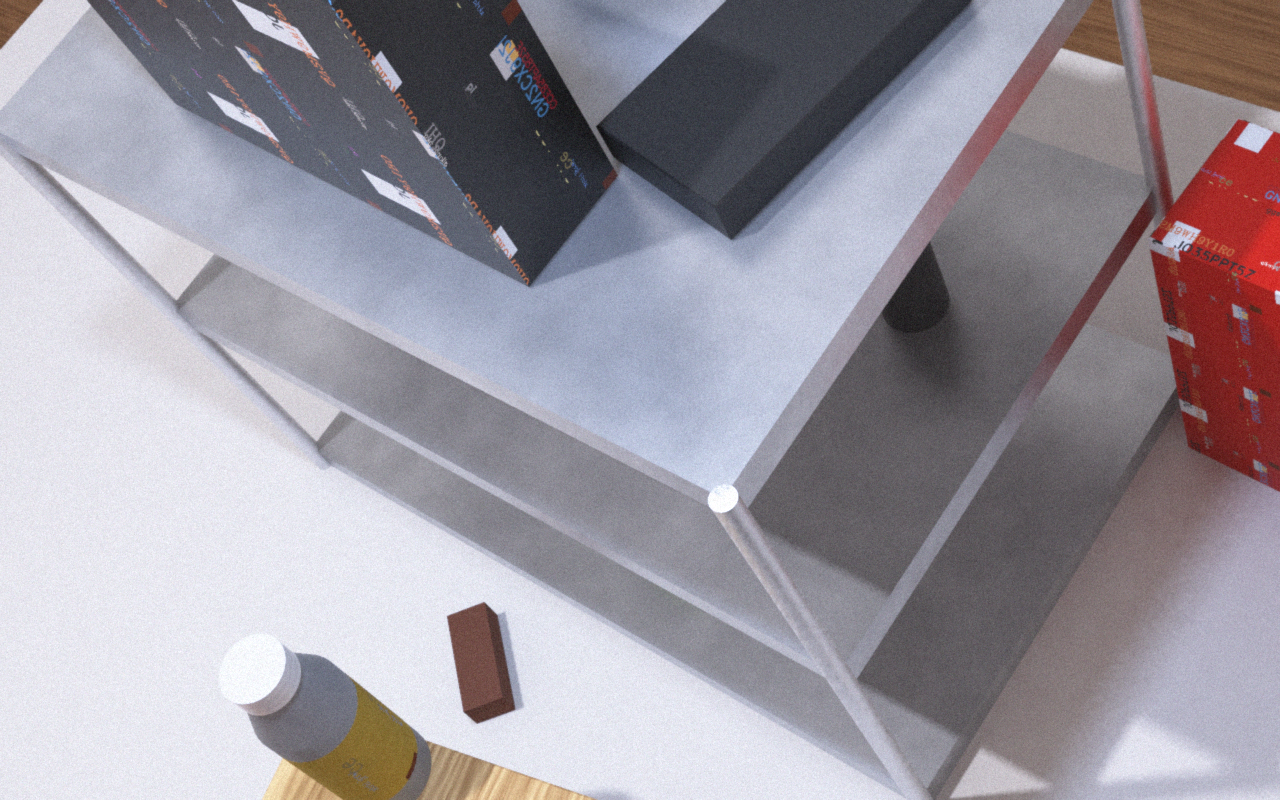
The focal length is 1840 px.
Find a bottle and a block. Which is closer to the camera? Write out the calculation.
Bottle: pixel (324, 722), depth ≈ 75.1 cm
Block: pixel (480, 663), depth ≈ 96.6 cm
Compare the depths: 75.1 < 96.6
Closer: bottle
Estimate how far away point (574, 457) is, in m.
0.822
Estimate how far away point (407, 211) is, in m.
0.695
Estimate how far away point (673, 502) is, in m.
0.792
